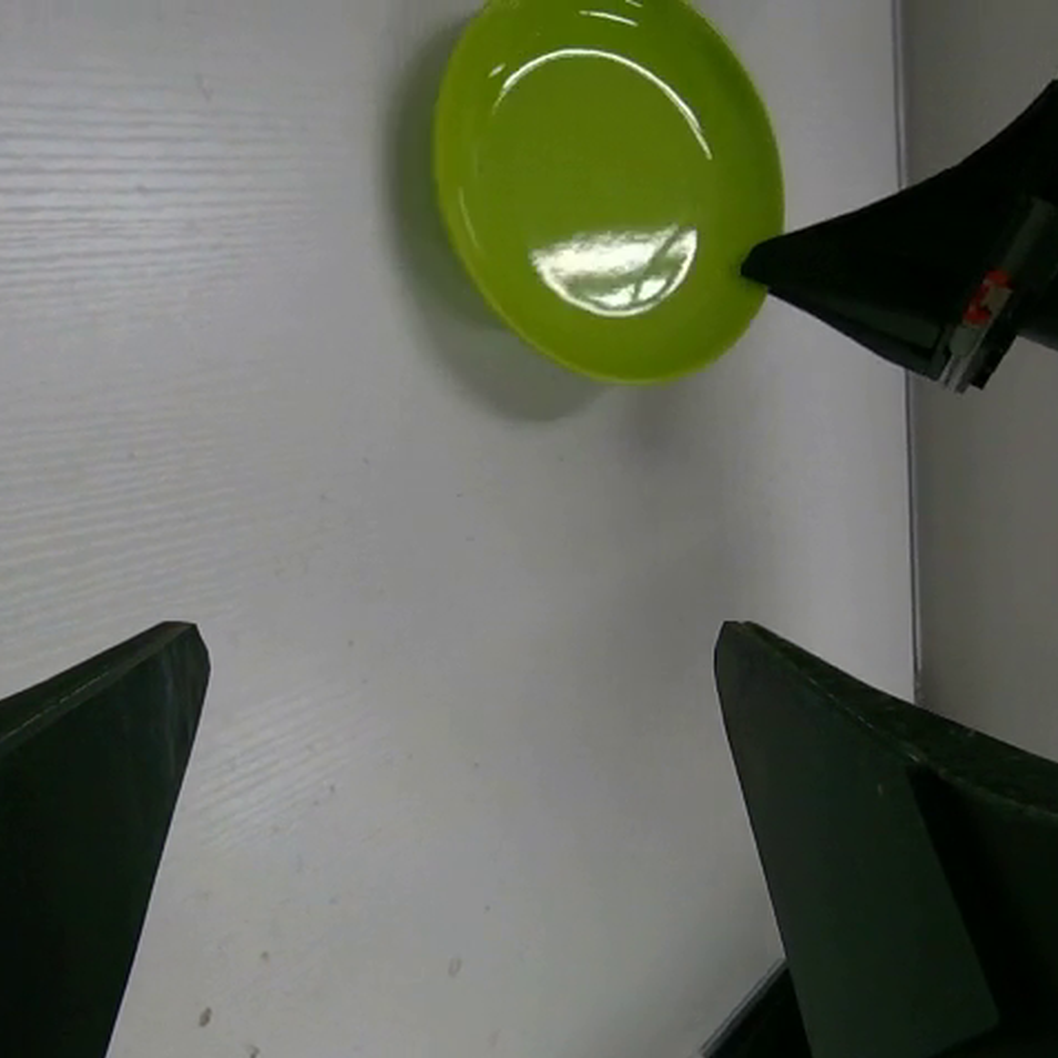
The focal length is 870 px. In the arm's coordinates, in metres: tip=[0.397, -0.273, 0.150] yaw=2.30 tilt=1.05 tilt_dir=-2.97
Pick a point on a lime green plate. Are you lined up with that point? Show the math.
Lime green plate: at (608, 178)
Spot straight below the gripper: (149, 580)
Error right in the picture ≈ 0.190 m
Error up in the picture ≈ 0.154 m
Picture right, in the arm's axes = (cos(yaw), sin(yaw)) = (cos(2.30), sin(2.30)) = (-0.666, 0.746)
Picture up, in the arm's axes = (-sin(yaw), cos(yaw)) = (-0.746, -0.666)
Move = error right × picture right + error up × picture up = 0.190 × (-0.666, 0.746) + 0.154 × (-0.746, -0.666) = (-0.241, 0.039) m
Goal = tip + move = (0.397, -0.273) + (-0.241, 0.039) = (0.156, -0.234) m
Distance to move = √((-0.241)² + 0.039²) = 0.244 m
Lined up (within 0.02 m)? 0.244 ≥ 0.02, so no
